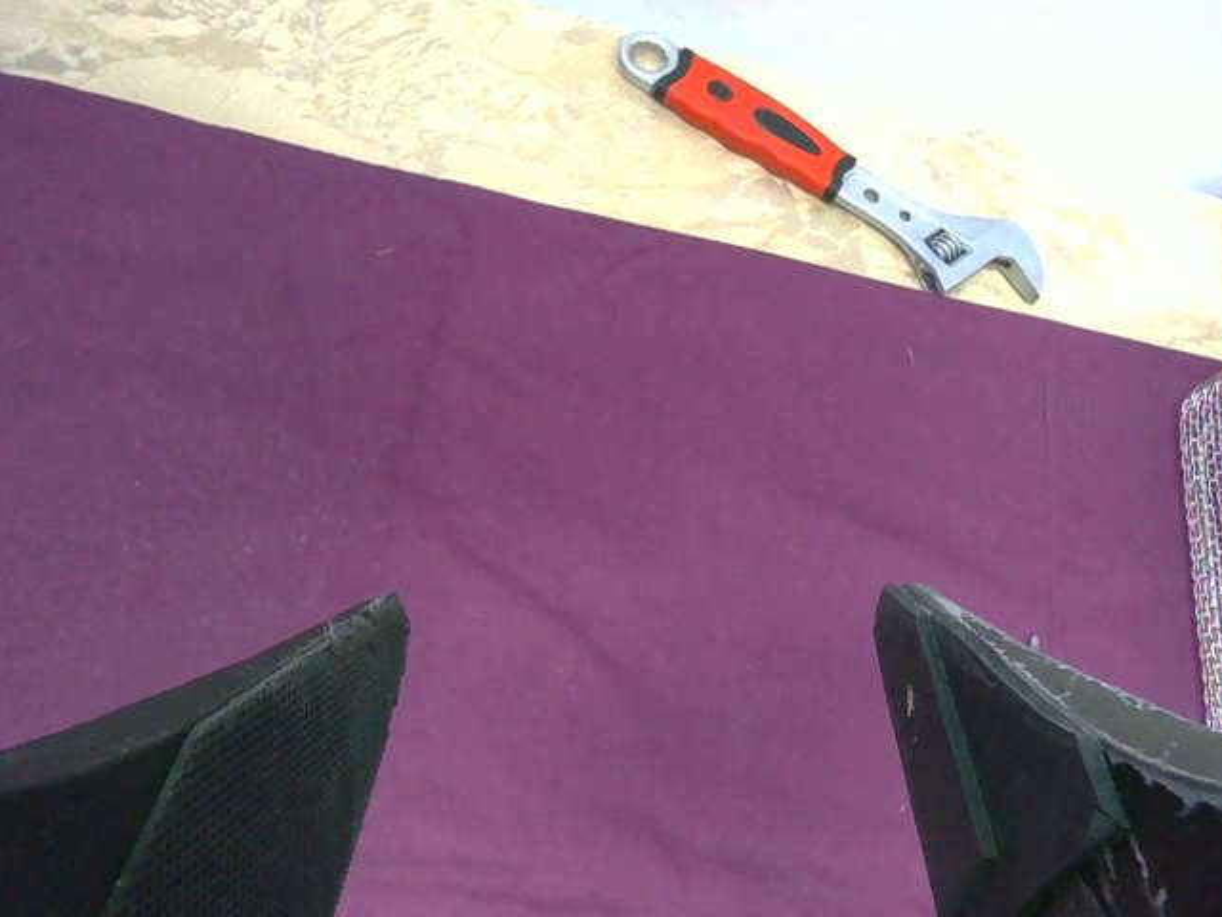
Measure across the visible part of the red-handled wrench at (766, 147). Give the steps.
Actual size ~ 24.9 cm
Edges: (621, 69), (1038, 292)
Size in the image = sqrt((1038 - 621)**2 + (292 - 69)**2) = 473 px
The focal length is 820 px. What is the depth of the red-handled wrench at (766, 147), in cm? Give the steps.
Depth = focal length * actual size / size in the image = 820 * 24.9 / 473 = 43.2 cm
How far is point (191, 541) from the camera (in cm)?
31.7
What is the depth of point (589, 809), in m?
0.324
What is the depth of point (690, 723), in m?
0.342
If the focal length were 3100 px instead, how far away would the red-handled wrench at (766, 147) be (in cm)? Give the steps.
Depth = focal length * actual size / size in the image = 3100 * 24.9 / 473 = 163.2 cm
